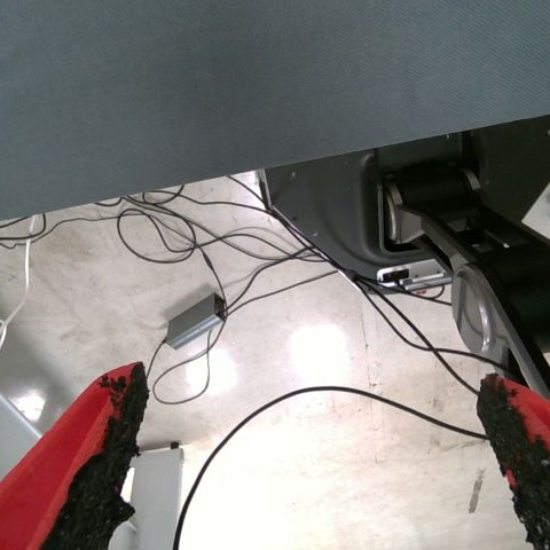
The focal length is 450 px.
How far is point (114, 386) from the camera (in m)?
0.083
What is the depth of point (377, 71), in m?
0.193
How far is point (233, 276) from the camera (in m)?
1.502
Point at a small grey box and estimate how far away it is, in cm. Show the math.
Position in the image: (204, 315)
Edges: (166, 338), (223, 304)
Apparent size = sqrt((223 - 166)**2 + (338 - 304)**2) = 66 px
Actual size ~ 23.4 cm
Depth = focal length * actual size / apparent size = 450 * 23.4 / 66 = 159.5 cm
